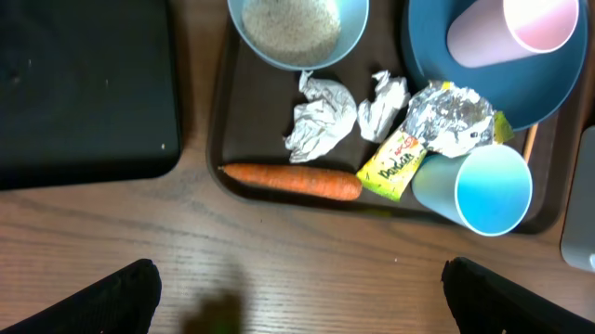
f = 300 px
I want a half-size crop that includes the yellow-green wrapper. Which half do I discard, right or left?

left

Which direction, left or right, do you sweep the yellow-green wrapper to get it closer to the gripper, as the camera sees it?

left

